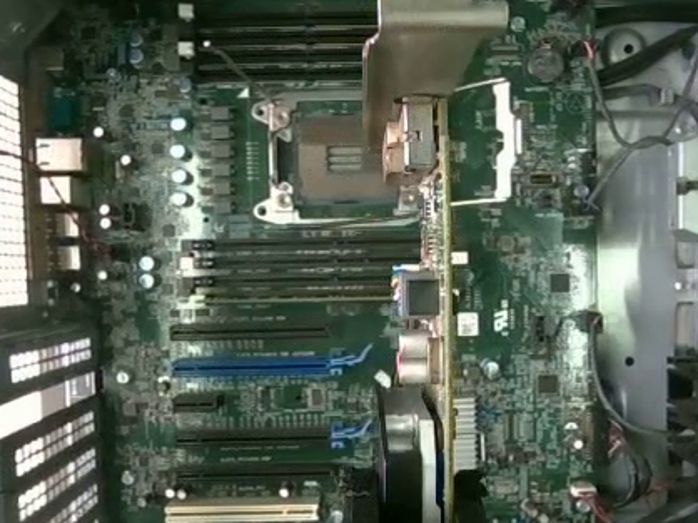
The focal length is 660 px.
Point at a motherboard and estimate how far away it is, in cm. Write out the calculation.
Location: (269, 276)
Edge pixels: (70, 290), (593, 271)
Size in the image = sqrt((593 - 70)^2 + (290 - 271)^2) = 523 px
Actual size ≈ 29.4 cm
Depth = focal length * actual size / size in the image = 660 * 29.4 / 523 = 37.1 cm
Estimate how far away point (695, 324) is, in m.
0.388
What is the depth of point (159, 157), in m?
0.369
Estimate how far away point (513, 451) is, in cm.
37.9
